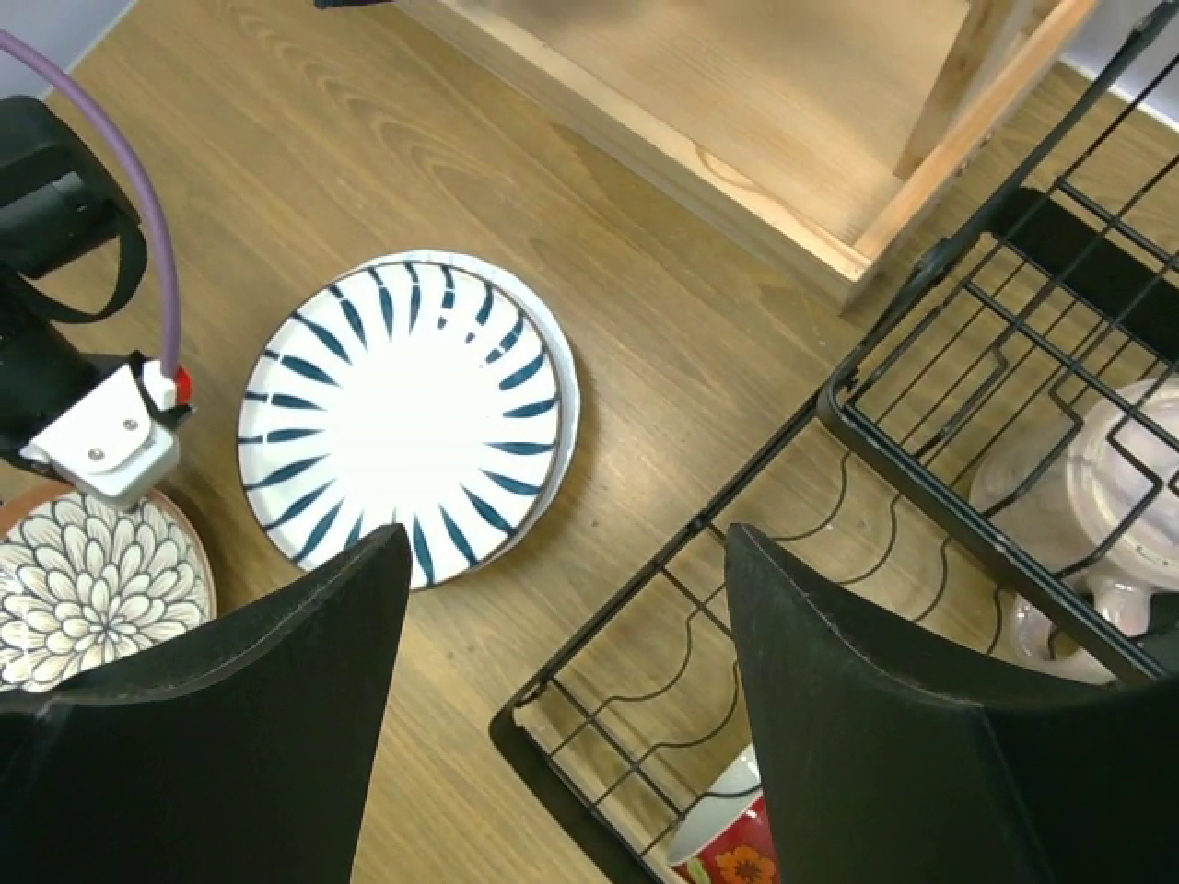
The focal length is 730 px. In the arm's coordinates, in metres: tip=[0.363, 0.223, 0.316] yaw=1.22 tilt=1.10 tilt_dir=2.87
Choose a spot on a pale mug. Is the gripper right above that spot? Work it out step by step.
Pale mug: at (1124, 488)
Spot straight below the gripper: (651, 582)
Offset right in the image ≈ 0.191 m
Offset up in the image ≈ 0.028 m
Image right, in the arm's axes = (cos(yaw), sin(yaw)) = (cos(1.22), sin(1.22)) = (0.344, 0.939)
Image up, in the arm's axes = (-sin(yaw), cos(yaw)) = (-0.939, 0.344)
Move = offset right × image right + offset up × image up = 0.191 × (0.344, 0.939) + 0.028 × (-0.939, 0.344) = (0.039, 0.189) m
Goal = tip + move = (0.363, 0.223) + (0.039, 0.189) = (0.402, 0.412) m
Length of the move = √(0.039² + 0.189²) = 0.193 m
Lined up (within 0.02 m)? 0.193 ≥ 0.02, so no
